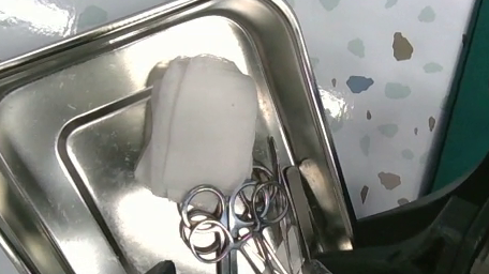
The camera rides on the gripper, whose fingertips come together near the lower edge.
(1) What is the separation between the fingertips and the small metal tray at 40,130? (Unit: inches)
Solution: The fingertips are 5.1 in from the small metal tray at 40,130.
